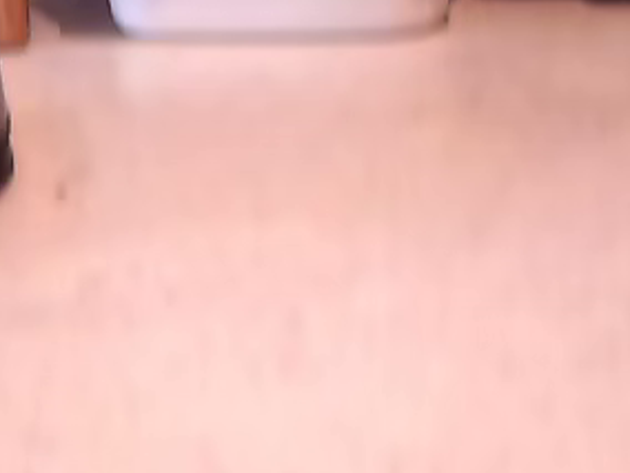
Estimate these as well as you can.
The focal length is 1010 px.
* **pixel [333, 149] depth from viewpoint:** 44 centimeters
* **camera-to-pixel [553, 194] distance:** 39 centimeters
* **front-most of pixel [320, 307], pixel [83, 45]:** pixel [320, 307]
